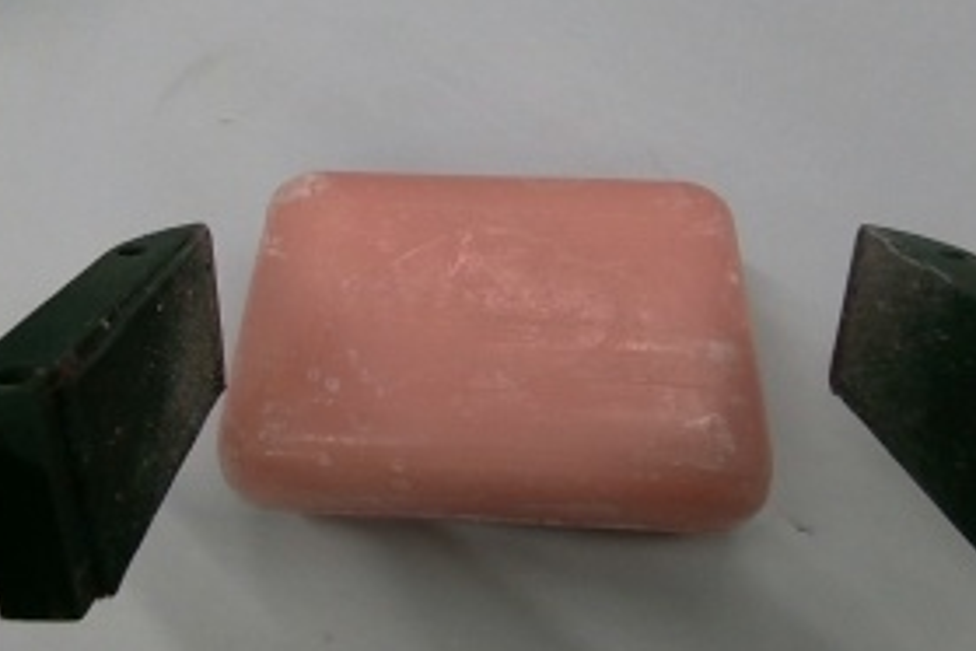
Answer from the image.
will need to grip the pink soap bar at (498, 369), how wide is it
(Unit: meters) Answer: 0.051 meters
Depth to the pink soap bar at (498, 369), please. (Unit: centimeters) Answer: 10.6 centimeters
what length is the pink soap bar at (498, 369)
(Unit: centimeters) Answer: 7.3 centimeters
